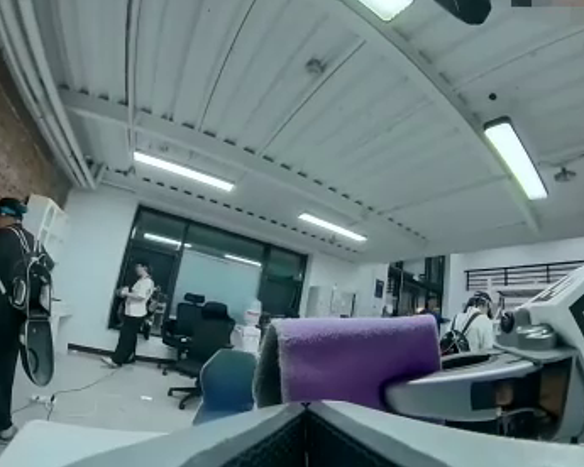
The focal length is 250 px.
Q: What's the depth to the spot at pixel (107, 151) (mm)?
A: Close to 3229 millimeters.
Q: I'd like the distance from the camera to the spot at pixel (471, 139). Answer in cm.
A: It's about 178 centimeters away.
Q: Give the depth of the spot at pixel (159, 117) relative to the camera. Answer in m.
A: Somewhere near 2.55 meters.
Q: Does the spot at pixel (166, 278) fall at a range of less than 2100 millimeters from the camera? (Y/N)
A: N
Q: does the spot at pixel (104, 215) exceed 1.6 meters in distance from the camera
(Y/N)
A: Y
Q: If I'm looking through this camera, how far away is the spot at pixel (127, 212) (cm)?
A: Around 386 centimeters.
